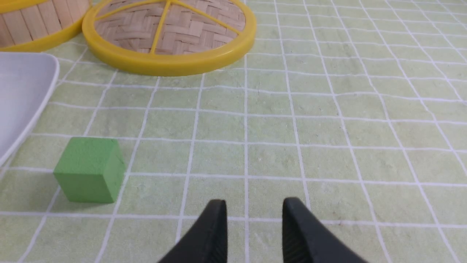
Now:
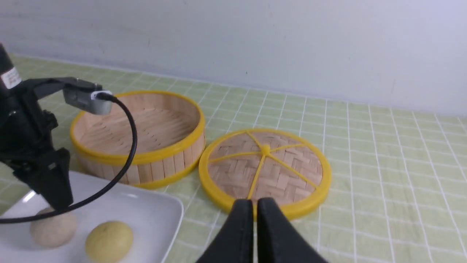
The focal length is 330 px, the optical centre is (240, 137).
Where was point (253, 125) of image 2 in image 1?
out of view
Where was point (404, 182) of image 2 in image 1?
[336, 25]
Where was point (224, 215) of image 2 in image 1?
[125, 74]
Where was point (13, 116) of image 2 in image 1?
moved
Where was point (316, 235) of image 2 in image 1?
[242, 80]
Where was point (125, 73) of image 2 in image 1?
out of view
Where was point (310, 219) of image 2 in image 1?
[234, 67]
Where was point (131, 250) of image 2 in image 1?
out of view
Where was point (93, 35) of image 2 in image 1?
out of view
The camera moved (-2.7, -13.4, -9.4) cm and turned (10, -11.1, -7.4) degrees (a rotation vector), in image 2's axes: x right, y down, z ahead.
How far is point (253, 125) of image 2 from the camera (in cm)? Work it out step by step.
Same point in image 1: out of view, so can't triangulate
Estimated depth ~ 71.4 cm
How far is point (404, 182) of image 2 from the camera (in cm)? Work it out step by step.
Same point in image 1: (336, 25)
Lens distortion: small
With the camera's turn undone = (336, 25) rotated by (-10, 11.1, 7.4) degrees = (416, 98)
Disparity in y = 98 - 182 = -84 px
Pixels from centre = 98 - 137 = -39 px
Depth = (focal length * move down - pixels from centre * move ahead) / disparity = (330 * (-13.4) - (-39) * (-9.4)) / (-84) = (-4422 - 366.6) / (-84) = -4788.6 / (-84) = 57.0 cm
